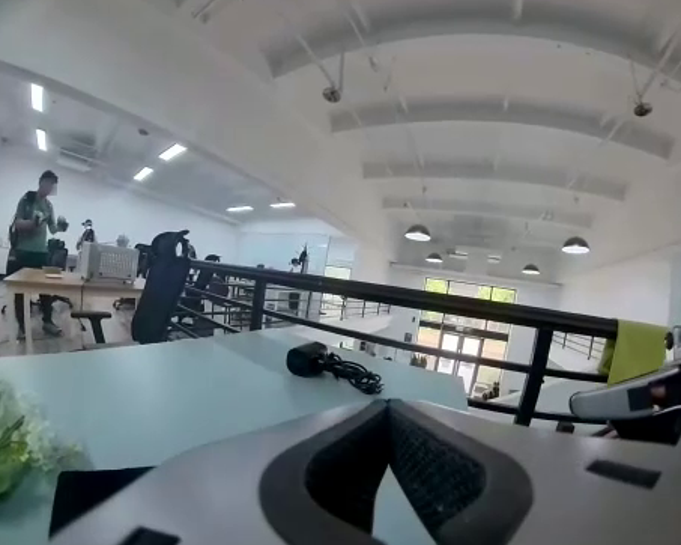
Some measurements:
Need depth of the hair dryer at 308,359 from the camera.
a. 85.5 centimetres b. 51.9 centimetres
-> b. 51.9 centimetres
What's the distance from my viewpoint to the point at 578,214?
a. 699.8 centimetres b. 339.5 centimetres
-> b. 339.5 centimetres
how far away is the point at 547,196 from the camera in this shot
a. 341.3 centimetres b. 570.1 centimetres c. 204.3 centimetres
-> a. 341.3 centimetres
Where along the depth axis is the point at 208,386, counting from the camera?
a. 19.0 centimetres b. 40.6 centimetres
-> b. 40.6 centimetres
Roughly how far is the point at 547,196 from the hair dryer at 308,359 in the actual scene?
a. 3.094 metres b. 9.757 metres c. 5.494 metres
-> c. 5.494 metres
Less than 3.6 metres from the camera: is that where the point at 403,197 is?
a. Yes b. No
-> b. No
